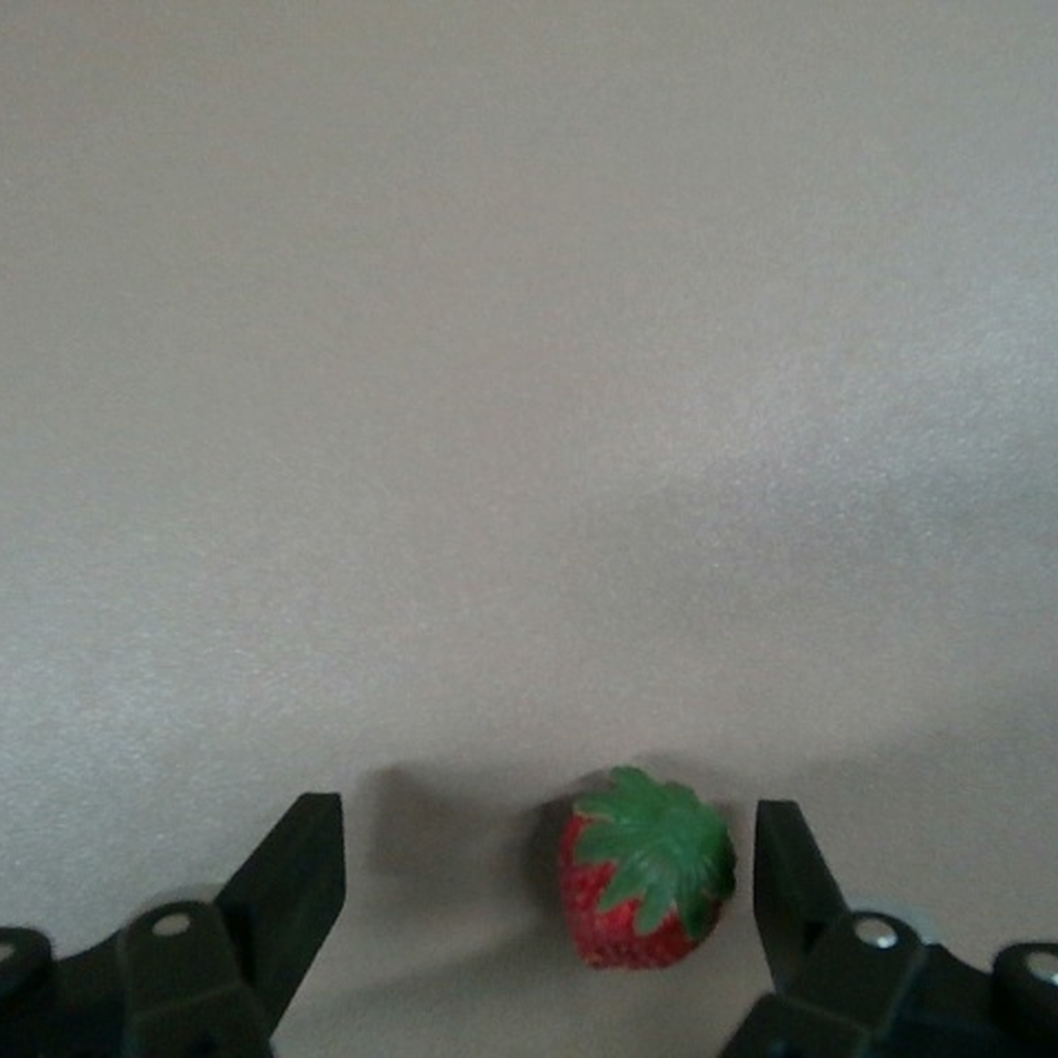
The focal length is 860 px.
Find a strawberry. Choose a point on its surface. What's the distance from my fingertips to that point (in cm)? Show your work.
Where the fingertips would meet: pixel (548, 861), depth ~ 16.4 cm
Strawberry: pixel (646, 849), depth ~ 13.6 cm
Ahead = object depth - fingertip depth = 13.6 - 16.4 = -2.8 cm
Right of the fingertips ~ 1.7 cm
Down from the fingertips ~ -1.2 cm
Straight-line distance = sqrt(ahead**2 + right**2 + down**2) = sqrt((-2.8)**2 + 1.7**2 + (-1.2)**2) = 3.5 cm
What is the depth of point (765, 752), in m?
0.16
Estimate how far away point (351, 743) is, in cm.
16.2
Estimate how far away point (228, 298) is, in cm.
17.0
